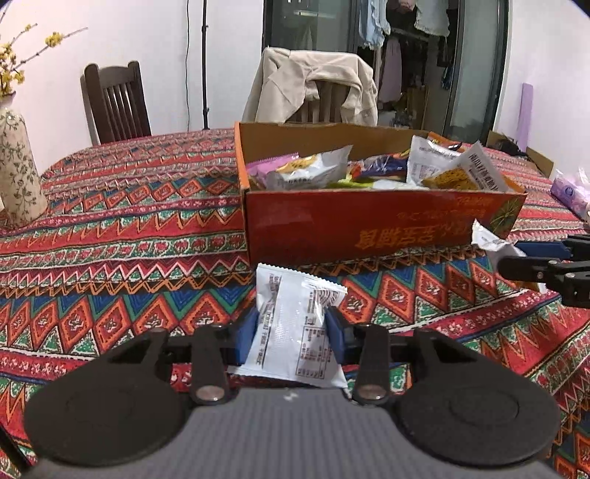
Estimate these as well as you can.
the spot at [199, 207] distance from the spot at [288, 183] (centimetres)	12.7
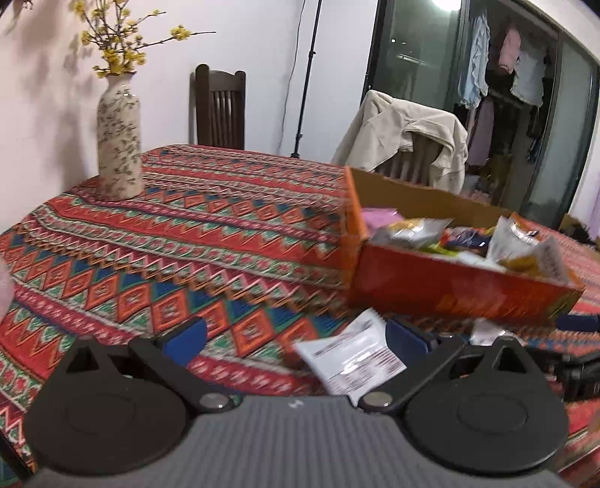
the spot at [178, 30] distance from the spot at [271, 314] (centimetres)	47.6
